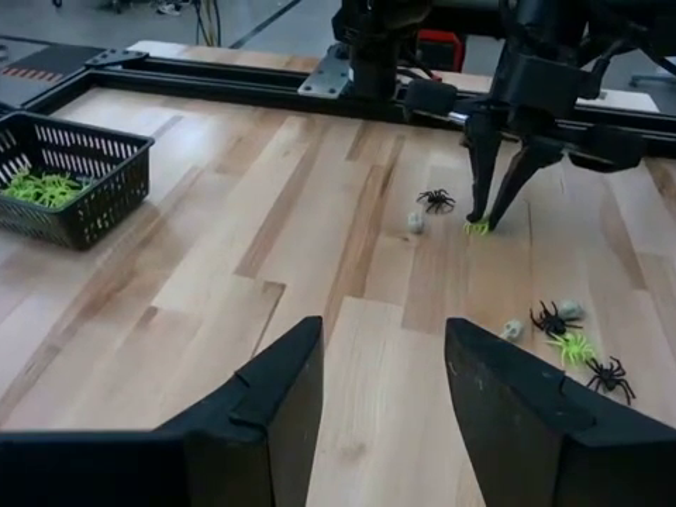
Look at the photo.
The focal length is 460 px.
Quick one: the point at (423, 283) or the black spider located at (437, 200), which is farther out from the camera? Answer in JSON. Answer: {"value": "black spider located at (437, 200)"}
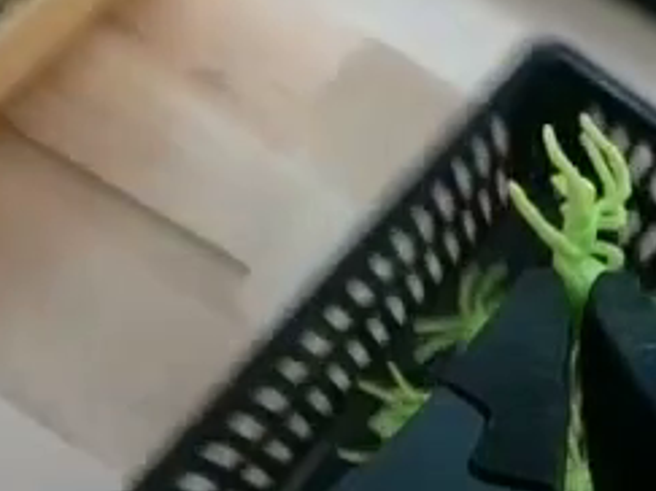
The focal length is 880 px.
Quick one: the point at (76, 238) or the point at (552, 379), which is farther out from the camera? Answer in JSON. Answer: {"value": "point at (76, 238)"}
